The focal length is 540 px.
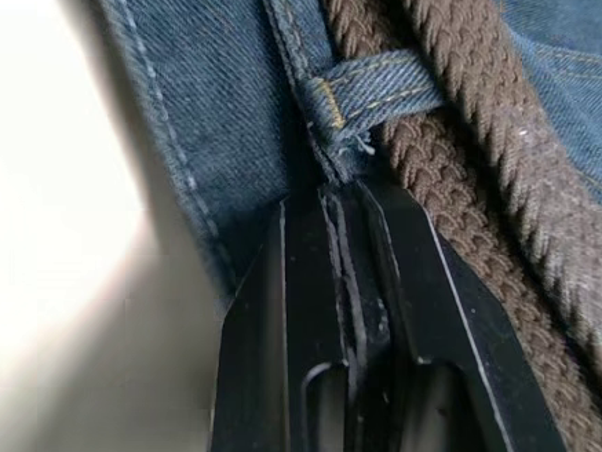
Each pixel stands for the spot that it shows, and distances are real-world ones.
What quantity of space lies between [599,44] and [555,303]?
9.4cm

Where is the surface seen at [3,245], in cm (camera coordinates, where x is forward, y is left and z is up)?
(7.9, 4.3, -0.3)

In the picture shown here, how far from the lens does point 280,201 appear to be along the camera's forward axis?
0.307 feet

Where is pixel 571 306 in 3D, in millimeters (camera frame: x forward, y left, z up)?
(83, -41, -12)

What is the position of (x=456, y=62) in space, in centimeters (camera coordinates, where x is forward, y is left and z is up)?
(8.7, -2.6, 2.7)

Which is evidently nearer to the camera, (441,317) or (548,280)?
(441,317)

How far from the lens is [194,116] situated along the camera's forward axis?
0.286ft

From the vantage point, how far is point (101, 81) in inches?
3.50

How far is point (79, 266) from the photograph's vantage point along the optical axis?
3.29 inches

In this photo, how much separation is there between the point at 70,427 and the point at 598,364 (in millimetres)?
78

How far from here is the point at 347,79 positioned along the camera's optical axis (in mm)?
88

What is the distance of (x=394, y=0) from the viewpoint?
0.305 ft

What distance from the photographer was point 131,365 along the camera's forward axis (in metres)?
0.085

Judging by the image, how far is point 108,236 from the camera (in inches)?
3.39

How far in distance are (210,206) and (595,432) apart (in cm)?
6.7

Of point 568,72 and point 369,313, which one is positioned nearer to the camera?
point 369,313

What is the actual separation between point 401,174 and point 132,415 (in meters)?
0.056

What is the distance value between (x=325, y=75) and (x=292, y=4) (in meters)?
0.015

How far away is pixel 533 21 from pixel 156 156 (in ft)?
0.322

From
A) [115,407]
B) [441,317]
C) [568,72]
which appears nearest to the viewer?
[441,317]

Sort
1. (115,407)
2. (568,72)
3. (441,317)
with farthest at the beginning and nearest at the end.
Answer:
(568,72) > (115,407) > (441,317)

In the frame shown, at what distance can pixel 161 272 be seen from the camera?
9.0cm
